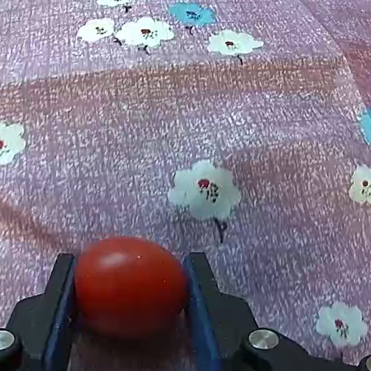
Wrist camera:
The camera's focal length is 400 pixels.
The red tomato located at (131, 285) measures 1.1 in across.
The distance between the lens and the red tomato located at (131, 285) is 3.5 in.
